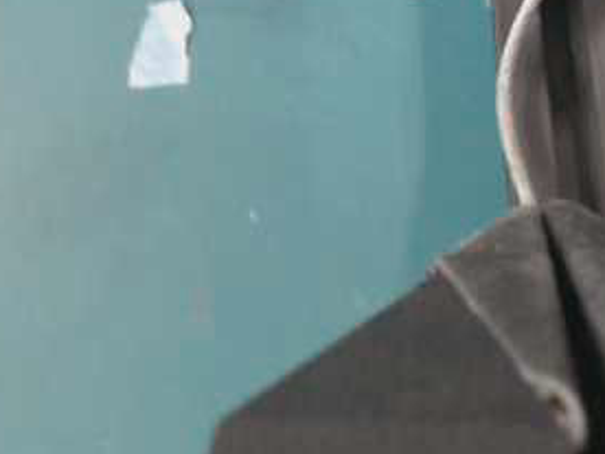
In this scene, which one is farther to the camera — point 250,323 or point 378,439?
point 250,323

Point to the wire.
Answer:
[507,82]

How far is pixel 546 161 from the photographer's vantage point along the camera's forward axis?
18.5 cm

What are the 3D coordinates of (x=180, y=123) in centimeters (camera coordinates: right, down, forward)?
(-2.0, -1.7, 24.0)

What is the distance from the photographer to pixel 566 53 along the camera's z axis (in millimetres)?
197

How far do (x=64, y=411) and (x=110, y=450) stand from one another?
0.033 feet

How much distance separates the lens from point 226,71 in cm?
24.4

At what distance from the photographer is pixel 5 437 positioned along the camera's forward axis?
21.6 centimetres

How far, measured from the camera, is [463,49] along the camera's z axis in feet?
0.78

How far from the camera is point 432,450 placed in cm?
8.1

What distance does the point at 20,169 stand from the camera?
241 millimetres

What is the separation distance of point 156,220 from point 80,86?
3.2 cm

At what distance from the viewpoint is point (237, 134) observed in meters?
0.24

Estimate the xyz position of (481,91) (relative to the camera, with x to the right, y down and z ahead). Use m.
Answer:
(0.029, -0.022, 0.233)

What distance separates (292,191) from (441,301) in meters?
0.12

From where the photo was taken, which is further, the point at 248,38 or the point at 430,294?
the point at 248,38

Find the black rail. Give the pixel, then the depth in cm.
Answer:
[603,95], 18.7 cm

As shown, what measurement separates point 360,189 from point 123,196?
0.04m
